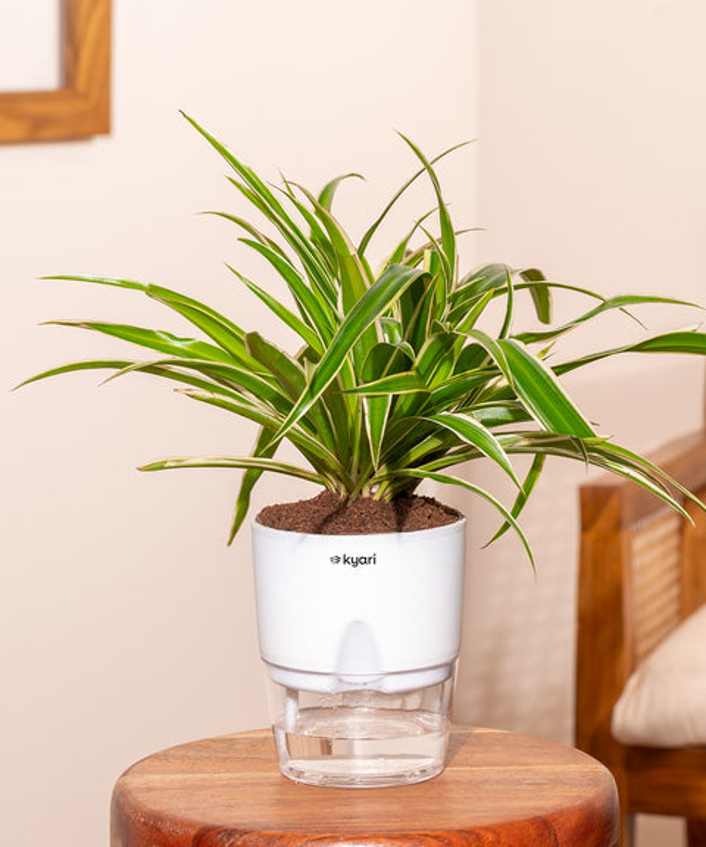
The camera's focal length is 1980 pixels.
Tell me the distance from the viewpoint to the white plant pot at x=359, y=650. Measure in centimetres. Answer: Close to 103.4 centimetres.
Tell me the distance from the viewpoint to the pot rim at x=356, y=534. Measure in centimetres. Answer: Close to 103.7 centimetres.
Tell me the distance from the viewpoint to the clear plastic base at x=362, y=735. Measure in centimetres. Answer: Close to 104.2 centimetres.
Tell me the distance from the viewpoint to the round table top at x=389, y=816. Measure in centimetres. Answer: Close to 100.7 centimetres.
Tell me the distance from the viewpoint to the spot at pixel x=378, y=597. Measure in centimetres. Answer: Close to 103.2 centimetres.
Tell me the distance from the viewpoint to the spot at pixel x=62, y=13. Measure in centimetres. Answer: Close to 145.7 centimetres.
